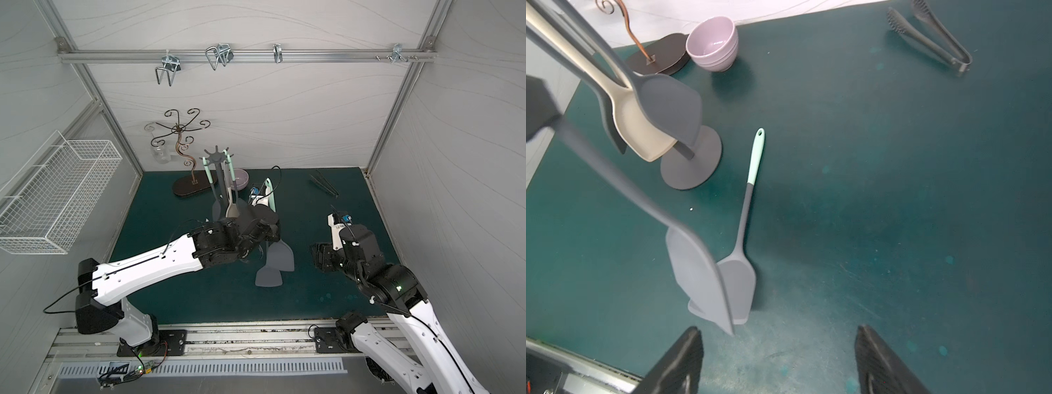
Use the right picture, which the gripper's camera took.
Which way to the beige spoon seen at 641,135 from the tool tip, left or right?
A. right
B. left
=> B.
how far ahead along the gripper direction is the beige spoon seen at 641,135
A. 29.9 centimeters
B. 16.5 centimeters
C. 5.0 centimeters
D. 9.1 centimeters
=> A.
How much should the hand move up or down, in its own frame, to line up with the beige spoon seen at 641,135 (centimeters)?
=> 1.7 centimeters up
